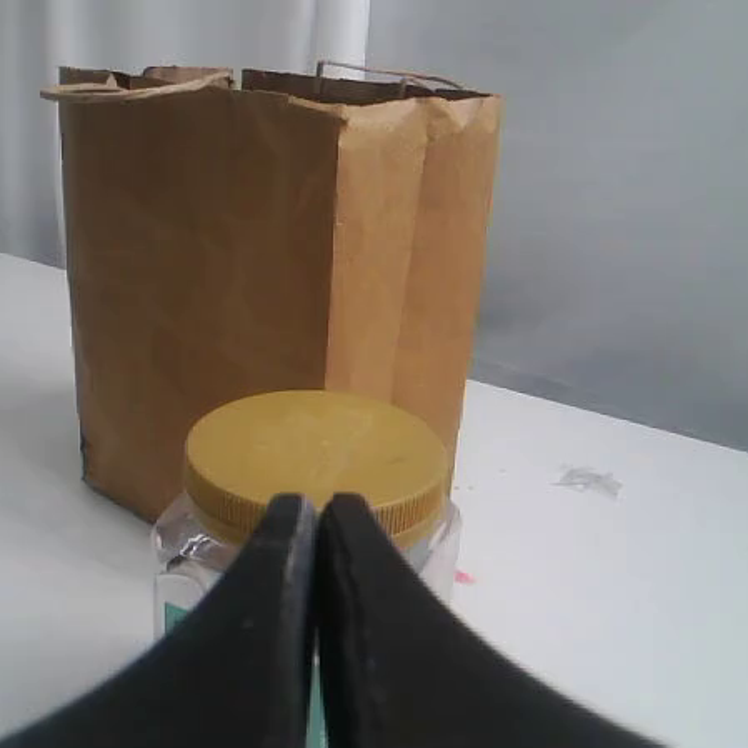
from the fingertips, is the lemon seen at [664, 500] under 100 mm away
Not in this picture.

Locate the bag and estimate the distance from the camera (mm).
[275, 275], 391 mm

